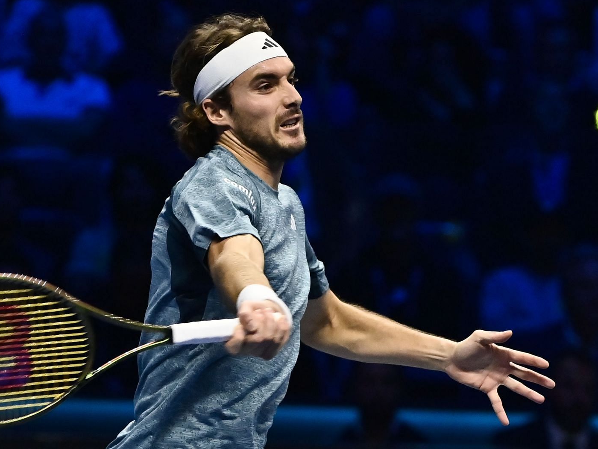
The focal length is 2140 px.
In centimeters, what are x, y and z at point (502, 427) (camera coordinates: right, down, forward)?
(99, 99, 1043)

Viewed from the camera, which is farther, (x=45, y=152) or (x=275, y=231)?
(x=45, y=152)

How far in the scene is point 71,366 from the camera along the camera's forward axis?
455cm

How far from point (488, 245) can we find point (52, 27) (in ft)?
9.13

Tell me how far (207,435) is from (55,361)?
362 millimetres

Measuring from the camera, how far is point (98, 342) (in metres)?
11.3

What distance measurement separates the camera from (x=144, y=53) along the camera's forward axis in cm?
1195

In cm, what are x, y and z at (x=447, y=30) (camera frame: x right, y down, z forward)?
(82, -106, 1174)

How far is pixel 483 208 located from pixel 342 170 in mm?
770

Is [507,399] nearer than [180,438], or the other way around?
[180,438]

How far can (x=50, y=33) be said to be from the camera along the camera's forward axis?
11947 mm

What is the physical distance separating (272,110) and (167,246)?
0.50m

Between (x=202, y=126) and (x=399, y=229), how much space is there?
5.96m

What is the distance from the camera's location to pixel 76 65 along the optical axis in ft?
39.0

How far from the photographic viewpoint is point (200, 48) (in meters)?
5.25

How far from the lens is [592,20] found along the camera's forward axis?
38.1 ft

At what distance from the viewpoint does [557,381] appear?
1038 cm

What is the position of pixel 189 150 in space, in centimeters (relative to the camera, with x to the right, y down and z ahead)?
(-27, -18, 529)

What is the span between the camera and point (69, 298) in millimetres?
4453

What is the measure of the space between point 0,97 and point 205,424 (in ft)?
24.6
